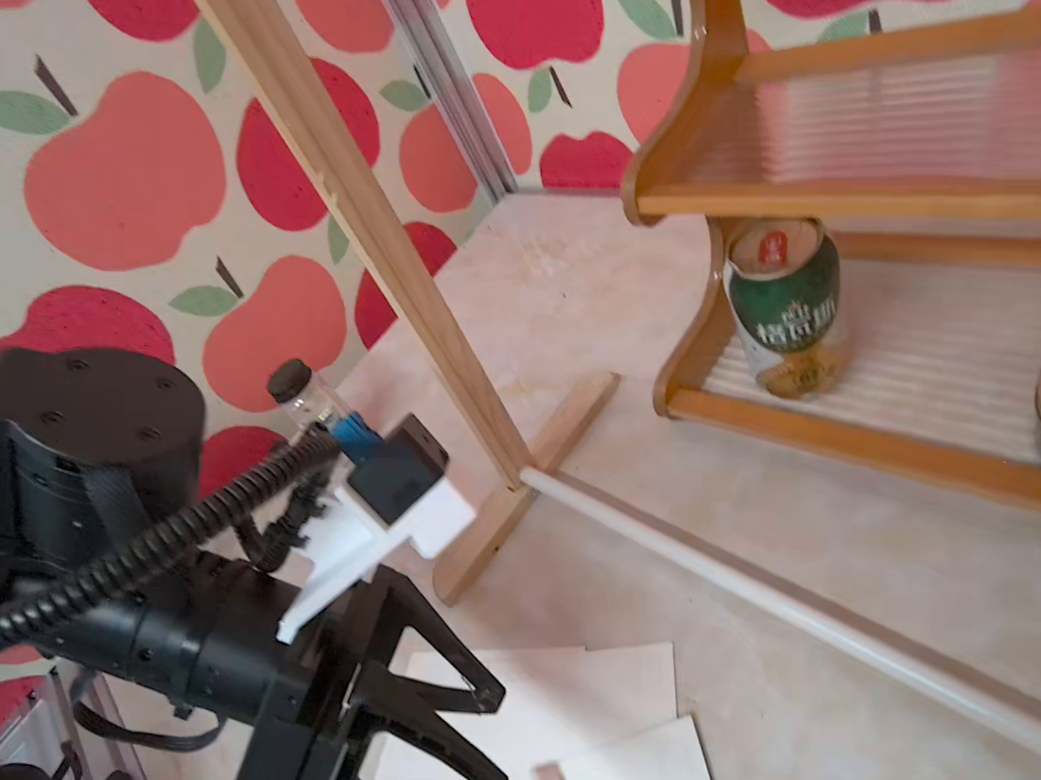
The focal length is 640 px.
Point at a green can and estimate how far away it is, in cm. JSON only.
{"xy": [780, 251], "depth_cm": 37.0}
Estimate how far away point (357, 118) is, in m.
0.754
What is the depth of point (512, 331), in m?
0.665
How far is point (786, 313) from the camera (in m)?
0.376
